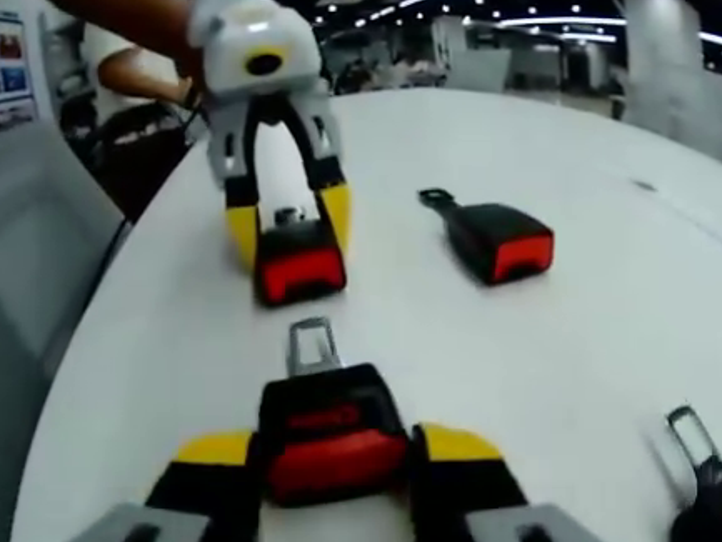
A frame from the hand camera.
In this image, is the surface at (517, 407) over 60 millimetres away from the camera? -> Yes.
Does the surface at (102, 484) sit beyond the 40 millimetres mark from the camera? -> Yes.
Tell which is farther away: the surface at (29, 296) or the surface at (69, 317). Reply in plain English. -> The surface at (69, 317) is further away.
